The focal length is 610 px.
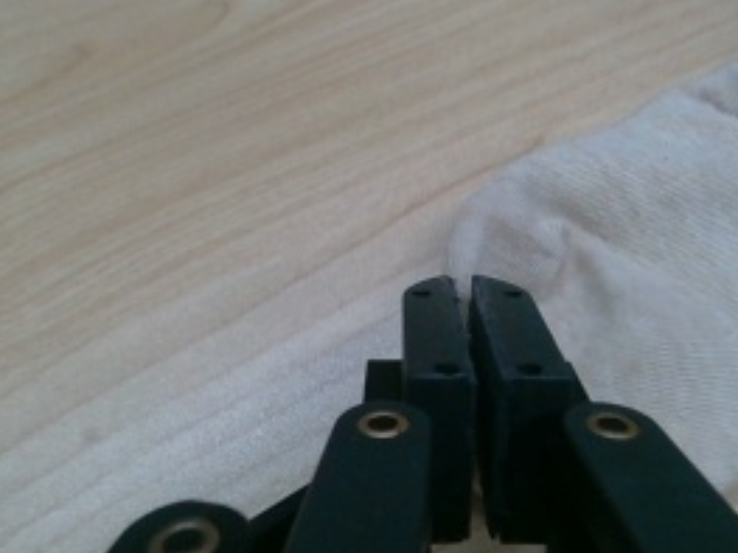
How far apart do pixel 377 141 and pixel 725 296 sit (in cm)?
8.8

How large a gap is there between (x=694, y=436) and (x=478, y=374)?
3.6 cm

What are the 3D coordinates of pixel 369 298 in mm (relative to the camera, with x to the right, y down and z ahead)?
(0, 5, 132)

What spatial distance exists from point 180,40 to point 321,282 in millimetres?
94

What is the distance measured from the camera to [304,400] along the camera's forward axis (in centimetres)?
12.1

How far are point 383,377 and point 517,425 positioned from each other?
2.2 cm

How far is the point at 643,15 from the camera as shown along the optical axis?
0.178m

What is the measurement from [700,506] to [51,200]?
0.490ft

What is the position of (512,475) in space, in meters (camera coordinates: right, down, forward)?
(0.018, 0.025, 0.075)

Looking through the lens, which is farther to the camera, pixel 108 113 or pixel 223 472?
pixel 108 113

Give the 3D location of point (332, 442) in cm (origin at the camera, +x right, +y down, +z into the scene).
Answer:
(-0.4, 1.9, 6.9)

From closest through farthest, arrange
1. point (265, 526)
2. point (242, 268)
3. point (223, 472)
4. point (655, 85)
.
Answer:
point (265, 526) → point (223, 472) → point (242, 268) → point (655, 85)

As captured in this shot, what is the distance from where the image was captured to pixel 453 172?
15.0cm

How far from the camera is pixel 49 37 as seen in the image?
0.184m

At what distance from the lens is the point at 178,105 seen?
16.7 centimetres

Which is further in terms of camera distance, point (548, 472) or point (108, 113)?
point (108, 113)

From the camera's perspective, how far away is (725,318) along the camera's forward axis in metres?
0.105

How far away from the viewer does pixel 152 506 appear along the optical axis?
11.1 centimetres

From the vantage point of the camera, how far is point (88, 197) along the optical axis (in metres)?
0.151

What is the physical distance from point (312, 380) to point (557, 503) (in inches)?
2.41

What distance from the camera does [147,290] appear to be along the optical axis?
136mm

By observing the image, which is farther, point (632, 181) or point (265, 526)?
point (632, 181)

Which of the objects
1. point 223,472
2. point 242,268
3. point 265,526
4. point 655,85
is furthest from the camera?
point 655,85
